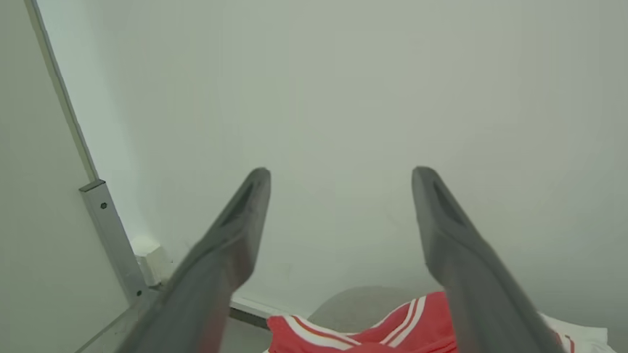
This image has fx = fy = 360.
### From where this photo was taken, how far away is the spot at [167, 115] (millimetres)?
Looks like 651mm.

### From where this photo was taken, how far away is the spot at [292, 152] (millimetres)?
Looks like 558mm.

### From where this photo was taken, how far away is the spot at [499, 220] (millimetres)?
Looks like 448mm.

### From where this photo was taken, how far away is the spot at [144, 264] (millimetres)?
Looks like 828mm.

